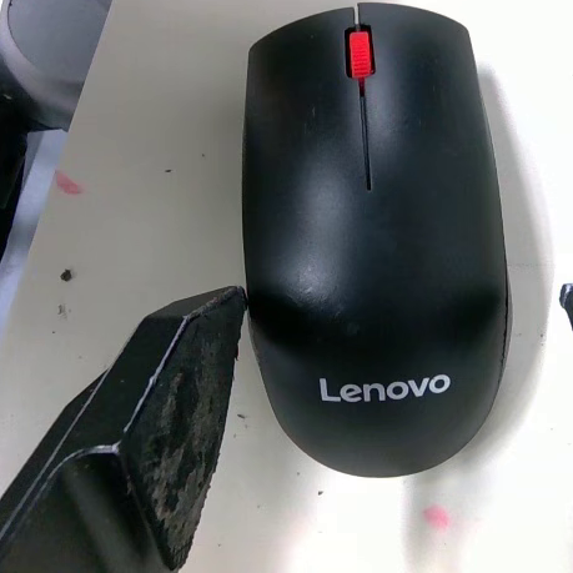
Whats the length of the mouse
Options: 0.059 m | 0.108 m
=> 0.108 m
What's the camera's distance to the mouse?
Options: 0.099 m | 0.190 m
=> 0.099 m
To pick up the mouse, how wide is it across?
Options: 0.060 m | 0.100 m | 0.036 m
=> 0.060 m
